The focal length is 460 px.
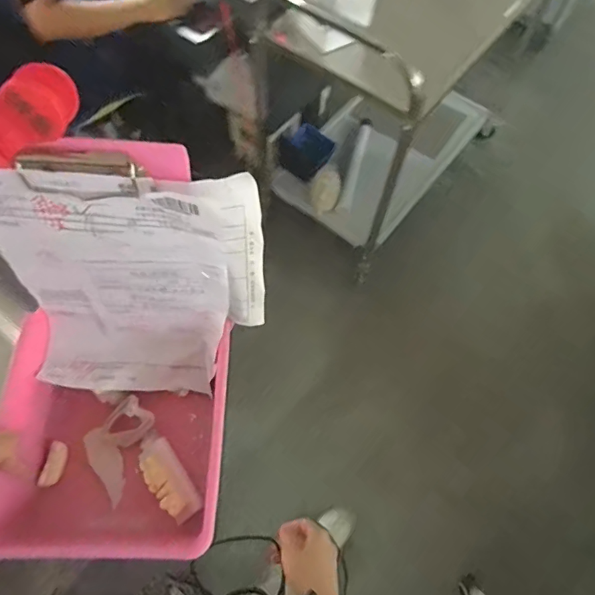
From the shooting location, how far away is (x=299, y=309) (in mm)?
1608

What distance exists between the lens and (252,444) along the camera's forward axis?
1405 mm

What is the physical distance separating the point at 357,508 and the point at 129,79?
1.57 m

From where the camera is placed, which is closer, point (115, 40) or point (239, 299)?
point (239, 299)

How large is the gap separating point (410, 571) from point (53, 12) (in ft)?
6.12

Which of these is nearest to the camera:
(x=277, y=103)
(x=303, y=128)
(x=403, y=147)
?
(x=403, y=147)

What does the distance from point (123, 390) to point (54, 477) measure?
84mm

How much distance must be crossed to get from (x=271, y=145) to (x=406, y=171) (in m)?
0.50

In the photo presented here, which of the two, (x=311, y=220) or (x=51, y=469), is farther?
(x=311, y=220)

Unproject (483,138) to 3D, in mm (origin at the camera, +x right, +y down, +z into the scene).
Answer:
(840, -717, 2061)

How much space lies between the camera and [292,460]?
143.5 cm

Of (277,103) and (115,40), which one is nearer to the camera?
(115,40)

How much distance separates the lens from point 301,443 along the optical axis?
147.7 centimetres

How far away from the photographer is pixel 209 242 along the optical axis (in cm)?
29.0

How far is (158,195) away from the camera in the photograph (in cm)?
25.6

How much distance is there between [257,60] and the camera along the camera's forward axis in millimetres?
1409

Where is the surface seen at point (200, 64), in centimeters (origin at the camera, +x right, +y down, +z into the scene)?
(-34.4, -82.4, 161.8)

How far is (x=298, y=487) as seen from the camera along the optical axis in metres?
1.38

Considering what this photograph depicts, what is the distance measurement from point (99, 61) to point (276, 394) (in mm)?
1176

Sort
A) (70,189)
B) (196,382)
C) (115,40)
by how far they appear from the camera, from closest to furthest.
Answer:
1. (70,189)
2. (196,382)
3. (115,40)

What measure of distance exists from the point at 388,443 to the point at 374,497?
176 millimetres

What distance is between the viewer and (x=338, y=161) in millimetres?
1811

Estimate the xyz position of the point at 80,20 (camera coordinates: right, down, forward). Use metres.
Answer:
(-0.590, -0.750, 1.239)
